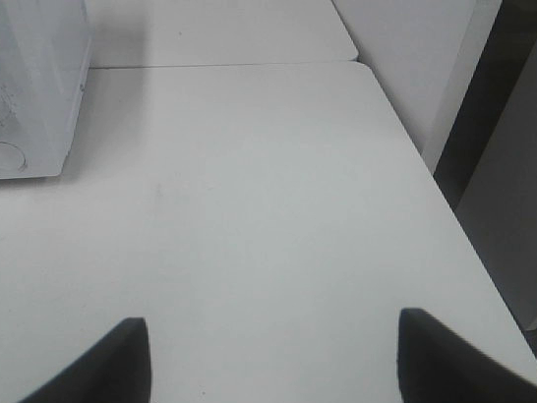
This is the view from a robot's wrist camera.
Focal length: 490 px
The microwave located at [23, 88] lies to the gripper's left.
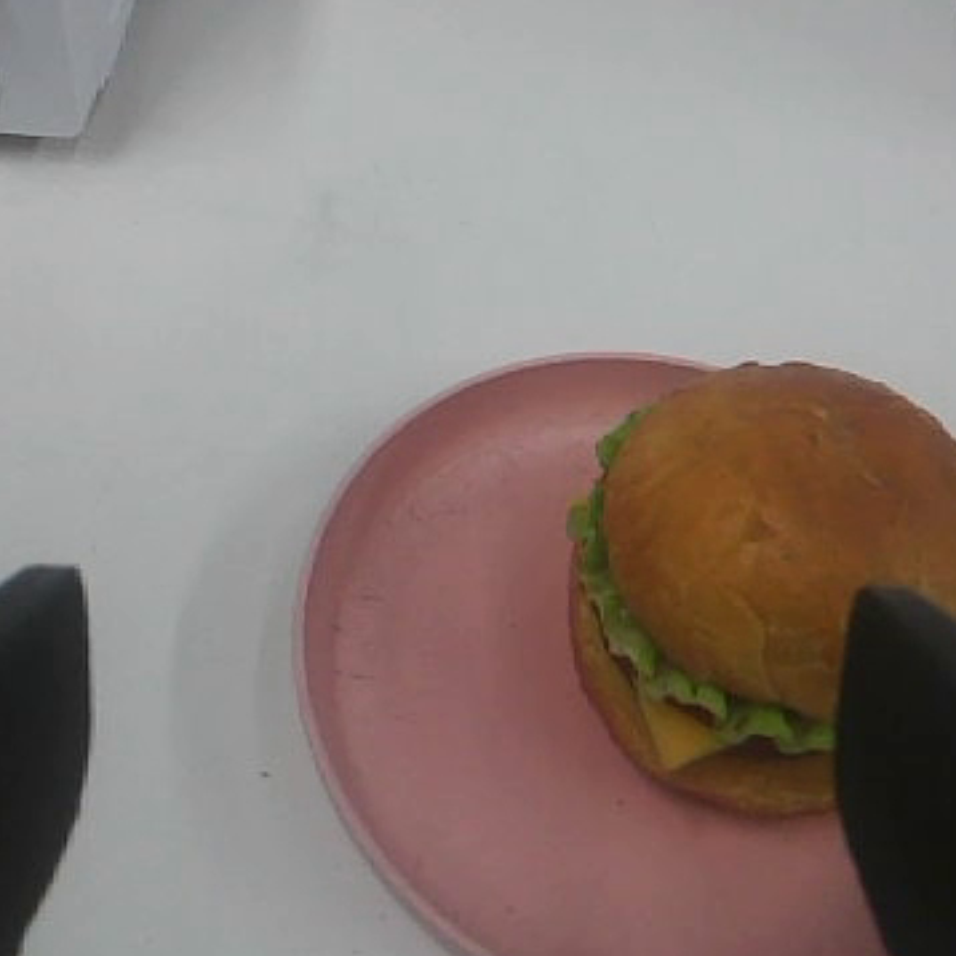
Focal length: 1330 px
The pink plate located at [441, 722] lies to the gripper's left.
